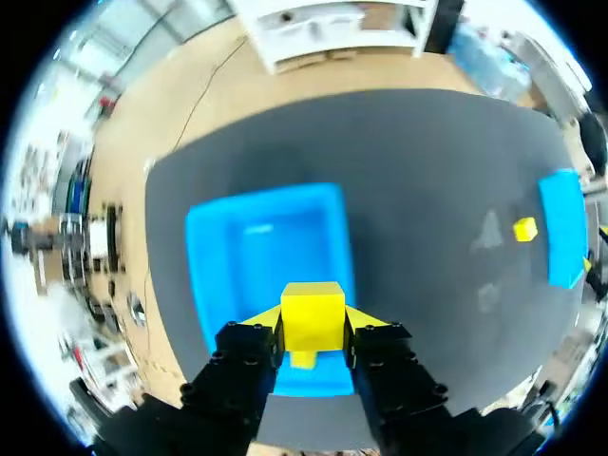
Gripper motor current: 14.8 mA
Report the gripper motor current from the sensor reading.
14.8 mA
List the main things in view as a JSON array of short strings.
["robot gripper", "yellow cubes", "blue bin", "blue object", "dark grey mat", "white shelf", "cable"]
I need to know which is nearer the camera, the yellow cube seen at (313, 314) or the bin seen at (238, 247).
the yellow cube
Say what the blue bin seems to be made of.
Smooth plastic
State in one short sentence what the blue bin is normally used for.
It is normally used for holding or sorting small items.
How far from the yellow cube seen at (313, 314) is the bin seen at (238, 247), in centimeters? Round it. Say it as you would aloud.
twenty centimetres
